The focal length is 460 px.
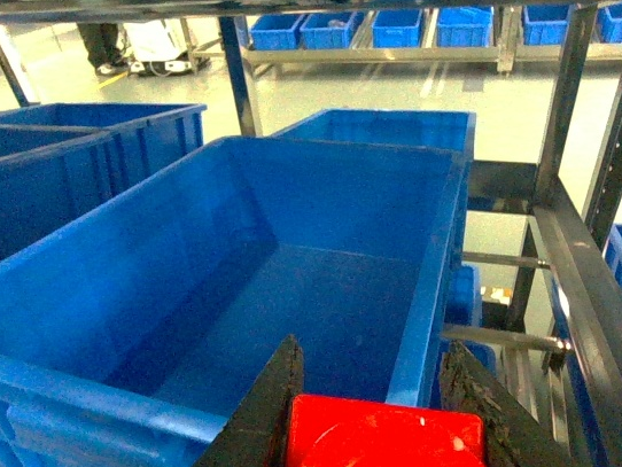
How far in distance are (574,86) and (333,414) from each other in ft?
3.08

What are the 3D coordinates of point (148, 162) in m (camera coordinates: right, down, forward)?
(-0.336, -0.146, 0.969)

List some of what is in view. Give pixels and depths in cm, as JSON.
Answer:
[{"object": "shelf", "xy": [597, 294], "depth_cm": 57.5}, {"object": "red block", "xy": [385, 460], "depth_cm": 6.5}, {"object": "dark blue crate", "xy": [242, 294], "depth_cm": 58.8}]

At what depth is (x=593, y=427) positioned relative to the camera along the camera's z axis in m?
0.45

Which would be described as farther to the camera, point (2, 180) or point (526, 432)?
point (2, 180)

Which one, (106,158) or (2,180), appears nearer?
(2,180)

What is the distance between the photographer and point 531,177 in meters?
0.95

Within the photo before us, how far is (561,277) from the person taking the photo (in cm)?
68.1

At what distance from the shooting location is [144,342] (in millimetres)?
510

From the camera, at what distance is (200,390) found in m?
0.45

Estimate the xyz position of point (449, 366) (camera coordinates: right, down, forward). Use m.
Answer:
(0.026, 0.025, 0.084)

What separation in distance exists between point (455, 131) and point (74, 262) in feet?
2.60

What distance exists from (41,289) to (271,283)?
0.28 metres

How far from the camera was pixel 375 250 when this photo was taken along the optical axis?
2.076 feet

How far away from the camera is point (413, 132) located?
38.91 inches

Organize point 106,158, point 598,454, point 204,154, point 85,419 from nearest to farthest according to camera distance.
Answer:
point 85,419
point 598,454
point 204,154
point 106,158

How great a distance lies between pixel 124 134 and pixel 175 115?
0.556 feet

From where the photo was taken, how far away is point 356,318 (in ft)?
1.75
